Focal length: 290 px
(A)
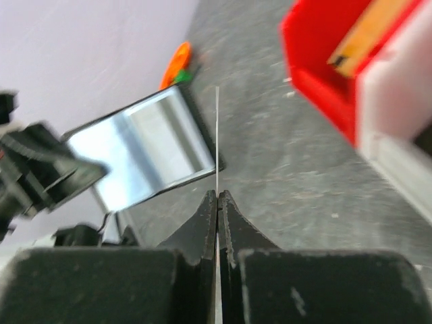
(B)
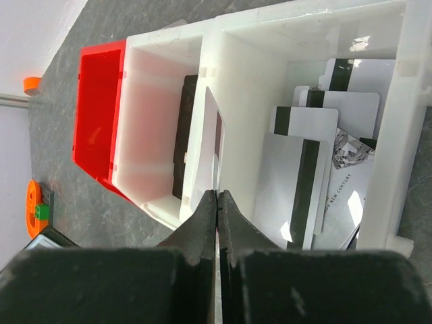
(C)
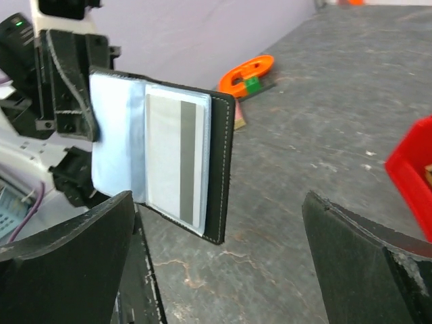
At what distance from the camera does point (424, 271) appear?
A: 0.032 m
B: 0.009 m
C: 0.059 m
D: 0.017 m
C
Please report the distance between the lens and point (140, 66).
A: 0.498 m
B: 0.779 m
B
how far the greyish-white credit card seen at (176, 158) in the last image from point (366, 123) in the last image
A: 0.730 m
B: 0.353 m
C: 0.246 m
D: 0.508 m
B
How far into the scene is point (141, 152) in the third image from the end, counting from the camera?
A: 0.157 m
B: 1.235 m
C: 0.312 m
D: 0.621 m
C
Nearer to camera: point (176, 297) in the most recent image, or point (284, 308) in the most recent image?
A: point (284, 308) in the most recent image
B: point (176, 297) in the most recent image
A
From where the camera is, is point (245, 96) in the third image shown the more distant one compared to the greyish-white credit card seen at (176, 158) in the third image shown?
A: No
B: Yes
B
